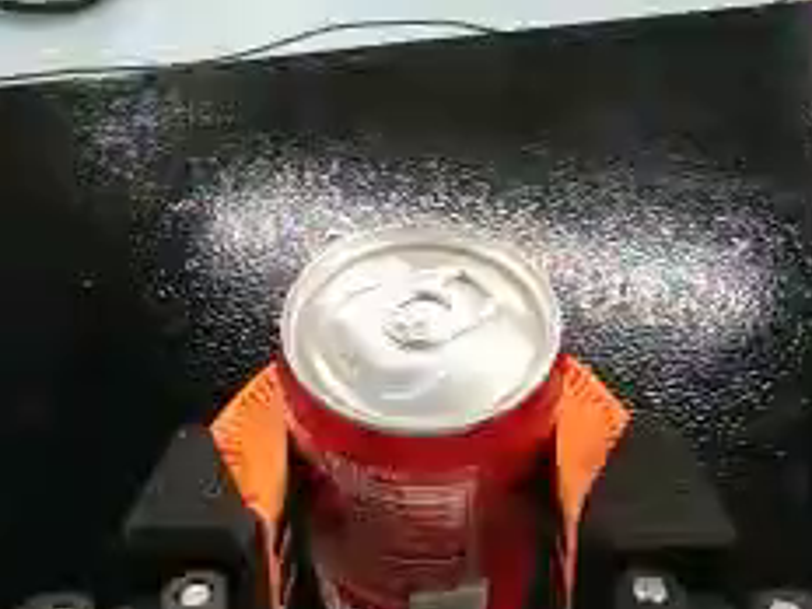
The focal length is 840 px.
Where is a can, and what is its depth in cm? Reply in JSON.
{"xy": [418, 327], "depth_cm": 16.6}
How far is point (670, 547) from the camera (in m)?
0.133
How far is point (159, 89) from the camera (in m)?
0.389
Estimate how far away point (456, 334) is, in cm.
16.5
